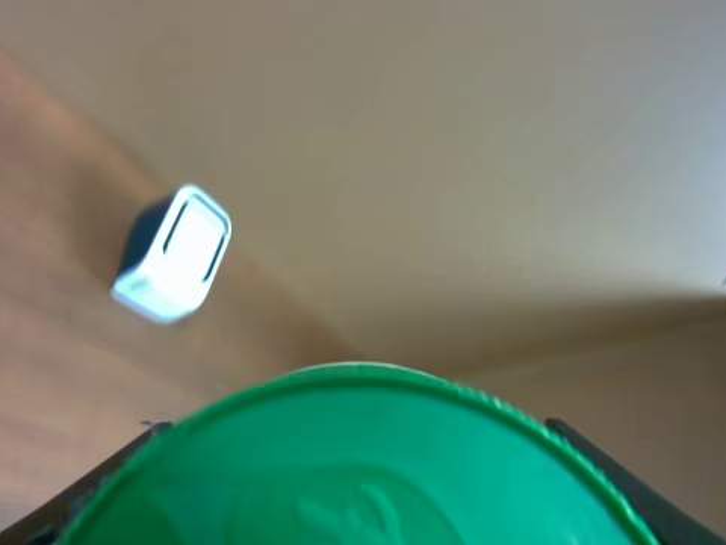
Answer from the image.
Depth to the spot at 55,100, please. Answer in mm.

About 520 millimetres.

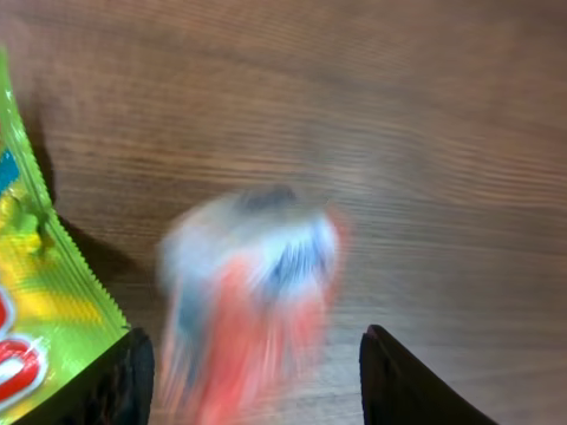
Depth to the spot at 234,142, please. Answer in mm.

About 179 millimetres.

